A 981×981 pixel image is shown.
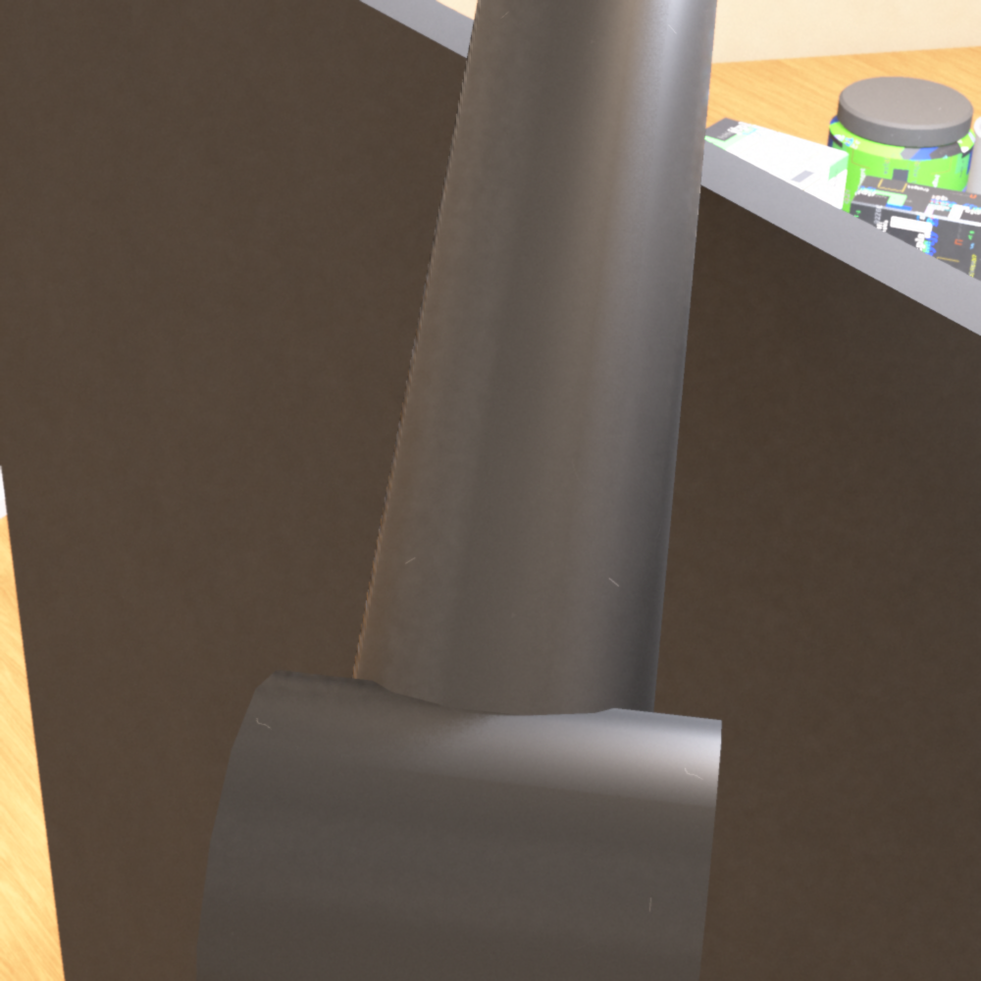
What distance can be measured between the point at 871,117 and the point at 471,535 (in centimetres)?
89.3

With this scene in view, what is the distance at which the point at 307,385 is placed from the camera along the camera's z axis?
729mm

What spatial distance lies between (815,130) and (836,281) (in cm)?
338.7

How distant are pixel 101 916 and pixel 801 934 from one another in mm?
653

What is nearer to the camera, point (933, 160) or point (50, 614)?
point (50, 614)

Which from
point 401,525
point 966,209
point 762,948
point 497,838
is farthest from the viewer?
point 966,209

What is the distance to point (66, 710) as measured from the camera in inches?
42.51

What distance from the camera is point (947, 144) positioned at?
1209 millimetres

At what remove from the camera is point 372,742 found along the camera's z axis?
1.125ft

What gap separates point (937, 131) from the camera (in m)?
1.20

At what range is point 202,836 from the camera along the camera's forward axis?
96.5 cm

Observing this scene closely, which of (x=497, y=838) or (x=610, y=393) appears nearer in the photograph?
(x=497, y=838)

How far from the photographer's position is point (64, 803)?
1.14 metres

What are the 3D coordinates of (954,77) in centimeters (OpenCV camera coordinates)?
(91.9, -81.8, 401.5)

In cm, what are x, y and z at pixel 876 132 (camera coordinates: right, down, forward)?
(23.0, -21.3, 120.5)

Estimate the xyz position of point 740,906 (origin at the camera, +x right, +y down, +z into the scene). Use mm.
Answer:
(74, 123, 601)

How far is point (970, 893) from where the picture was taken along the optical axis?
0.51 meters

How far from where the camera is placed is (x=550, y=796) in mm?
334

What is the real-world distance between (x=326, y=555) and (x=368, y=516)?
0.148ft

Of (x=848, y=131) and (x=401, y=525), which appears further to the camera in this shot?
(x=848, y=131)

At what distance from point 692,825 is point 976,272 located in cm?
75.3

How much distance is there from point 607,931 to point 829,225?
228 mm

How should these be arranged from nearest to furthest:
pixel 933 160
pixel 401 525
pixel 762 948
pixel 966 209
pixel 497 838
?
1. pixel 497 838
2. pixel 401 525
3. pixel 762 948
4. pixel 966 209
5. pixel 933 160
